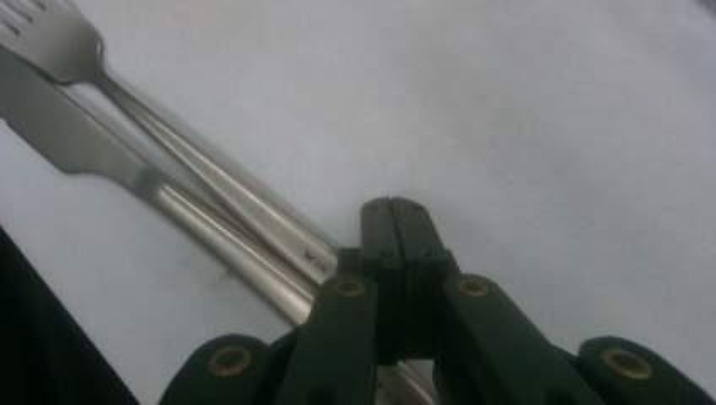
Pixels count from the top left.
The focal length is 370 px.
Estimate the distance between the camera and the fork at <58, 43>. Give it in centimeters. Round it. Say it as you would aloud.
twelve centimetres
depth from camera for the spot at pixel <193, 252>
Give it in centimeters. Round it. Say it as you would aloud.
eleven centimetres
Taking depth into account, what's the distance between the spot at pixel <193, 252> and the fork at <58, 43> (centimeters)? Round it. Say it as you would aloud.
eight centimetres
Under 8 centimetres from the camera, the spot at pixel <515, 129>? (Y/N)
N
What's the camera's distance to the spot at pixel <622, 226> (centimeters)? Round it. Say it as you would aloud.
eleven centimetres
What distance is there between the spot at pixel <480, 140> and the spot at pixel <289, 130> (centimeters)? Round it. Say it as you would aloud.
six centimetres
Report the depth value at the spot at pixel <289, 130>. Give it in centimeters. Round it. Say it as you would aloud.
twelve centimetres
Along the viewing direction, how far away is the spot at pixel <480, 140> (centimeters)? Round it. Say it as you would aloud.
twelve centimetres
